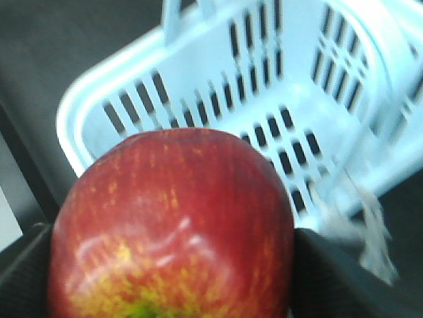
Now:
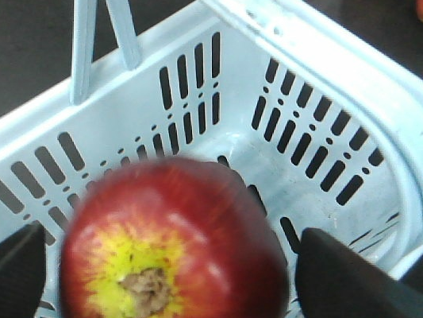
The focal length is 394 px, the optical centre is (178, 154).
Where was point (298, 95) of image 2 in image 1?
[351, 45]
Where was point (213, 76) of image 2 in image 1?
[277, 34]
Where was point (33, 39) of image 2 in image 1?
[124, 17]
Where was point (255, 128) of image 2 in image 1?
[314, 81]
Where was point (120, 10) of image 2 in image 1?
out of view
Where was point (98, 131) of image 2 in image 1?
[180, 73]
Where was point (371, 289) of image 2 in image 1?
on the gripper
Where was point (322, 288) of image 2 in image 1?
on the gripper
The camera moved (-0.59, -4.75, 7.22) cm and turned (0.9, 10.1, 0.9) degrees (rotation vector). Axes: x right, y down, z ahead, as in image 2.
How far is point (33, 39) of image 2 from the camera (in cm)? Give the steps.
Same point in image 1: (124, 17)
Lens distortion: small
Corrected for the turn = (124, 17) rotated by (-0.9, -10.1, -0.9) degrees = (49, 20)
Shift in y = 20 - 39 = -19 px
Pixels from centre = 20 - 154 = -134 px
Depth = (focal length · move down - pixels from centre · move ahead) / shift = (394 · (-4.75) - (-134) · 7.22) / (-19) = (-1871.5 - (-967.48)) / (-19) = -904.02 / (-19) = 47.6 cm
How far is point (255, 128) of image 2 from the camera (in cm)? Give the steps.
Same point in image 1: (314, 81)
Lens distortion: small
Corrected for the turn = (314, 81) rotated by (-0.9, -10.1, -0.9) degrees = (239, 89)
Shift in y = 89 - 128 = -39 px
Pixels from centre = 89 - 154 = -65 px
Depth = (focal length · move down - pixels from centre · move ahead) / shift = (394 · (-4.75) - (-65) · 7.22) / (-39) = (-1871.5 - (-469.3)) / (-39) = -1402.2 / (-39) = 36.0 cm
